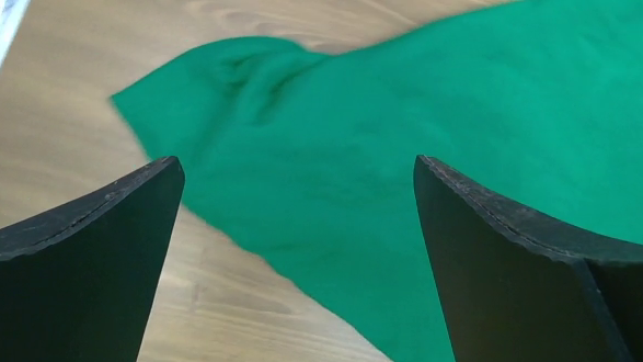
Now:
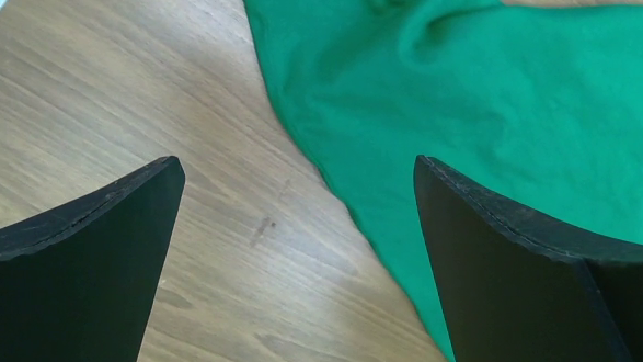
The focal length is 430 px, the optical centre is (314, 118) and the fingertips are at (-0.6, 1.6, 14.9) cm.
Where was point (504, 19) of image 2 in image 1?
[334, 67]
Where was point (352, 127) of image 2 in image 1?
[240, 192]
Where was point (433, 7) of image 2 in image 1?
[262, 79]
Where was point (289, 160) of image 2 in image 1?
[199, 233]
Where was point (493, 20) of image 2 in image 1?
[323, 71]
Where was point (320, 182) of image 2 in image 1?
[231, 243]
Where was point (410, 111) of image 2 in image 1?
[283, 165]
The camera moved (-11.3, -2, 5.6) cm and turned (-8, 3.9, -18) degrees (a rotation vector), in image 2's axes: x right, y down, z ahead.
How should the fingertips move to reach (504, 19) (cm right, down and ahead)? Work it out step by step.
In image 1: (334, 67)
Lens distortion: small
Corrected for the turn = (334, 67) rotated by (8, -3.9, 18) degrees = (330, 10)
Disparity in x = 330 - 504 = -174 px
Pixels from centre = 330 - 314 = 16 px
Depth = (focal length * move right - pixels from centre * move ahead) / disparity = (430 * (-11.3) - 16 * 5.6) / (-174) = (-4859 - 89.6) / (-174) = -4948.6 / (-174) = 28.4 cm
Right of the camera: about 12.7 cm
Down from the camera: about -6.6 cm
From the fingertips = (right, down, depth) - fingertips = (12.7, -6.6, 28.4) - (-0.6, 1.6, 14.9) = (13.3, -8.2, 13.5) cm
Between the fingers? no
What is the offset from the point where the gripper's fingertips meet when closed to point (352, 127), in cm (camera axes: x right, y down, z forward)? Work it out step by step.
In image 1: (240, 192)
Lens distortion: small
Corrected for the turn = (240, 192) rotated by (8, -3.9, 18) degrees = (201, 102)
Disparity in x = 201 - 352 = -151 px
Pixels from centre = 201 - 314 = -113 px
Depth = (focal length * move right - pixels from centre * move ahead) / disparity = (430 * (-11.3) - (-113) * 5.6) / (-151) = (-4859 - (-632.8)) / (-151) = -4226.2 / (-151) = 28.0 cm
Right of the camera = (x - centre x) * depth / focal length = (352 - 314) * 28.0 / 430 = 2.5 cm
Down from the camera = (y - centre y) * depth / focal length = (127 - 118) * 28.0 / 430 = 0.6 cm
From the fingertips = (right, down, depth) - fingertips = (2.5, 0.6, 28.0) - (-0.6, 1.6, 14.9) = (3.1, -1.0, 13.1) cm
Between the fingers? no
